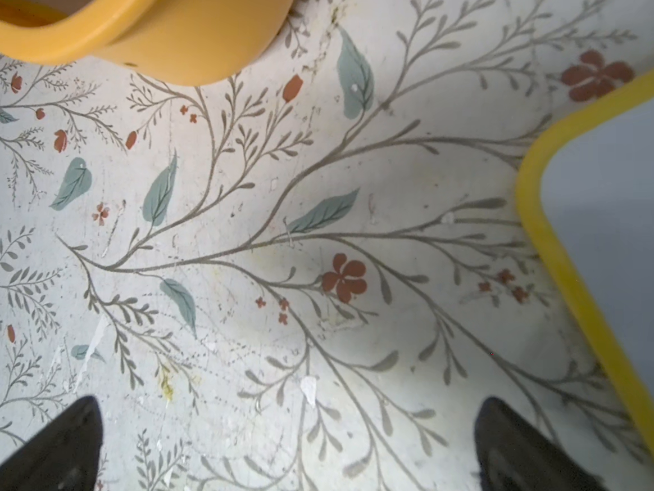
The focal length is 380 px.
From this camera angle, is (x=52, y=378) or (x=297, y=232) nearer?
(x=297, y=232)

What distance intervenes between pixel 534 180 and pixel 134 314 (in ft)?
0.54

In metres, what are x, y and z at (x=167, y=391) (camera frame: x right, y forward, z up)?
(-0.069, 0.163, -0.057)

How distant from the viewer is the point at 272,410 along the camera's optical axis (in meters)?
0.15

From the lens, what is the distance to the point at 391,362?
5.16 inches

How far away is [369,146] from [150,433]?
5.76 inches

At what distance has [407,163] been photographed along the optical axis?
0.13 metres

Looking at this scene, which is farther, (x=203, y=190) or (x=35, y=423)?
(x=35, y=423)

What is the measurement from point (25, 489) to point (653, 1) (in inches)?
7.04

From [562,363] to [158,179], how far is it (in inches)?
6.29

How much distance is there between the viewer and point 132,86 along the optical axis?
0.549 feet

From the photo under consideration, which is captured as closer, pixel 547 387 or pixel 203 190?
pixel 547 387

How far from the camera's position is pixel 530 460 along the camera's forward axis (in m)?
0.08

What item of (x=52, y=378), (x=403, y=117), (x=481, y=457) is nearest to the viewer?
(x=481, y=457)

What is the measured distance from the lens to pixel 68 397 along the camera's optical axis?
18.4 centimetres

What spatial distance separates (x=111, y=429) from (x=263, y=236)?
115mm

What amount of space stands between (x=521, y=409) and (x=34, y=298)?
0.23 m

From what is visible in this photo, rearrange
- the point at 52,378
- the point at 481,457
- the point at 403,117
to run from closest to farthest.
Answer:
the point at 481,457
the point at 403,117
the point at 52,378

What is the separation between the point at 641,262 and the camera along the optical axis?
0.355ft

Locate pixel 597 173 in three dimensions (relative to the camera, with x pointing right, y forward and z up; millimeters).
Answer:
(74, 110, 19)

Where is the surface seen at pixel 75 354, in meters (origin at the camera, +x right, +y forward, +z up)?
(-0.126, 0.183, -0.050)

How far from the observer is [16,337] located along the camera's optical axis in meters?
0.20

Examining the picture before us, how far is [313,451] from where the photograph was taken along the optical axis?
0.14 meters
